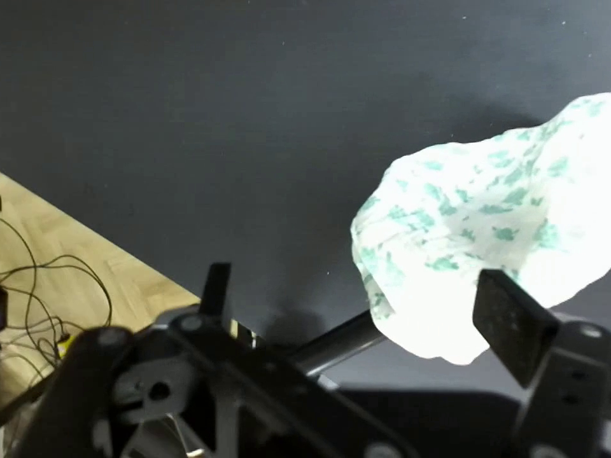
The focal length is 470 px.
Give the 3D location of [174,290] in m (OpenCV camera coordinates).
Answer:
(-0.481, 0.225, 1.672)

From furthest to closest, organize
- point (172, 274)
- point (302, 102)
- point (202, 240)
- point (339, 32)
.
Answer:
point (172, 274) > point (202, 240) > point (302, 102) > point (339, 32)

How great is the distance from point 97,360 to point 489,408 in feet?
0.263

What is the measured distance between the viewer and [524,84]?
36.5 centimetres

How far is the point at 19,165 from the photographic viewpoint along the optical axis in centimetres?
61.4

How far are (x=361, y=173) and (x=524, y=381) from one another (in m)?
0.316

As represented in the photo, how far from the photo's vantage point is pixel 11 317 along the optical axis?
2.162 meters

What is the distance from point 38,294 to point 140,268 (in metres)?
0.677

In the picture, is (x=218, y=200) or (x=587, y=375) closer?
(x=587, y=375)

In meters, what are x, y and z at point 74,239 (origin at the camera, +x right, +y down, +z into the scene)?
(-0.914, 0.041, 1.783)

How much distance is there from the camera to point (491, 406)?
0.095 meters

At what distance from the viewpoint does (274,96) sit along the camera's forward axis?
17.35 inches

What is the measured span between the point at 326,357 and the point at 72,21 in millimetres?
456

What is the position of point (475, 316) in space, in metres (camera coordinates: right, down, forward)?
(0.058, 0.030, 0.167)

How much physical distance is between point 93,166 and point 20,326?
2.025m

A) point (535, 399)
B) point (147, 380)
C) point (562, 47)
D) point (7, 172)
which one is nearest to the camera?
point (535, 399)

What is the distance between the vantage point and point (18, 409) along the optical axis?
152.6cm

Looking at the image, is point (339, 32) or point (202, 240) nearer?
point (339, 32)

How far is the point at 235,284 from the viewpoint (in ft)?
1.793

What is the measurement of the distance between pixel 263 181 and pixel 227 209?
5.9cm

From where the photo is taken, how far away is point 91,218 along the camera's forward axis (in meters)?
0.597

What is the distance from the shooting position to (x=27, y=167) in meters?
0.611

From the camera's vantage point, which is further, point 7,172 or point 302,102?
point 7,172
